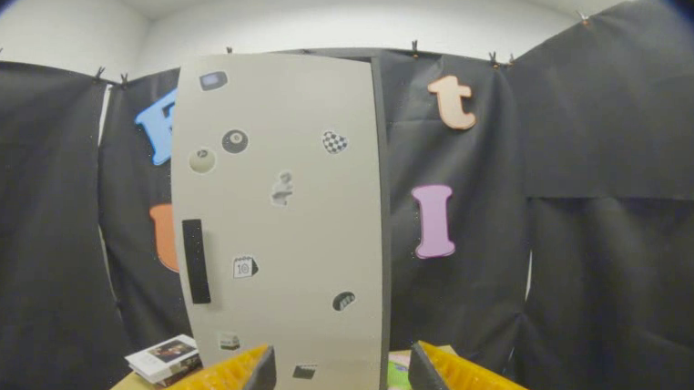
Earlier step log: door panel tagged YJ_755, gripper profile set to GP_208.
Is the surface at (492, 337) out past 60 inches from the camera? No.
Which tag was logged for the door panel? The door panel was tagged YJ_755.
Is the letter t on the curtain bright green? No, it's peach-orange.
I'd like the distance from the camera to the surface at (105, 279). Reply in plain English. Along the camera's viewing axis, the surface at (105, 279) is 33.2 inches out.
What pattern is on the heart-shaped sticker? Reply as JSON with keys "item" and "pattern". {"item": "heart-shaped sticker", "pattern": "checkered"}
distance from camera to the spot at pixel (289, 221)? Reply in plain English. The distance from the camera to the spot at pixel (289, 221) is 16.4 inches.
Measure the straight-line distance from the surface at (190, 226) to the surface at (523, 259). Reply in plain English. The distance separating the surface at (190, 226) and the surface at (523, 259) is roughly 47.6 inches.
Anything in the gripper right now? No, the yellow-orange fingers are apart and nothing is visible between them.
